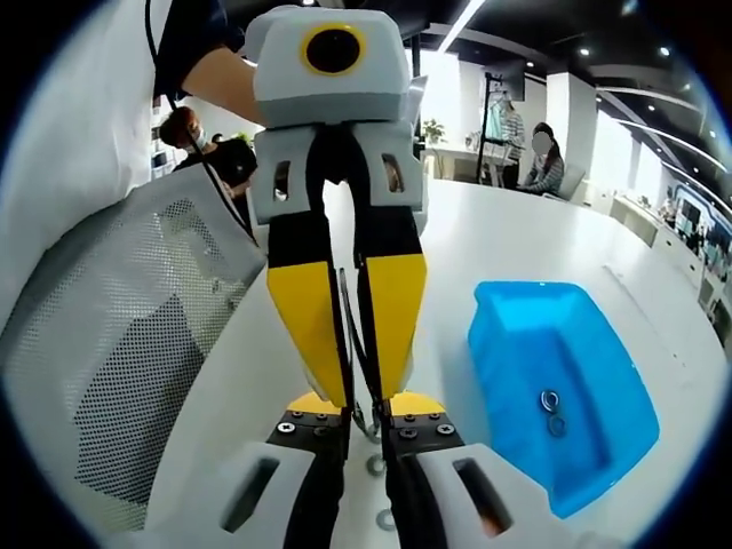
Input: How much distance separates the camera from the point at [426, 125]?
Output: Looking through the camera, the point at [426, 125] is about 2633 millimeters away.
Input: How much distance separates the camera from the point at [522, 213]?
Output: Looking through the camera, the point at [522, 213] is about 464 millimeters away.
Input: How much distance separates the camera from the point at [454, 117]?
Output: Looking through the camera, the point at [454, 117] is about 3097 millimeters away.
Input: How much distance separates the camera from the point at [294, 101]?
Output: Looking through the camera, the point at [294, 101] is about 87 millimeters away.
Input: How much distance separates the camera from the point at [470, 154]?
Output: Looking through the camera, the point at [470, 154] is about 1816 millimeters away.
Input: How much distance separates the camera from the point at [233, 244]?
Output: Looking through the camera, the point at [233, 244] is about 261 millimeters away.
